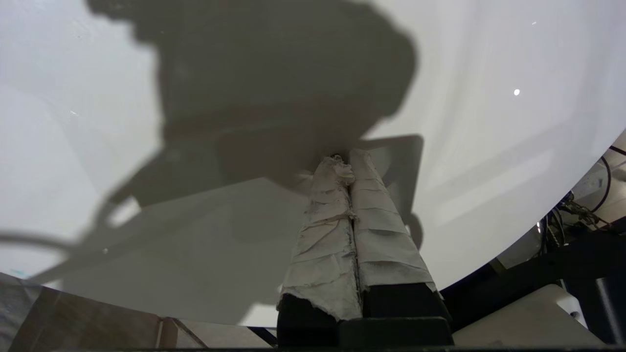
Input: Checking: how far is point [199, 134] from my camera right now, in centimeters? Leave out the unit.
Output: 13.9
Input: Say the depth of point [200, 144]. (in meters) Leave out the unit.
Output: 0.140
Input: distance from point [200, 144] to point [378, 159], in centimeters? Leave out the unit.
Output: 8.8
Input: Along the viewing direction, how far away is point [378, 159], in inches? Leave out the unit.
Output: 6.5
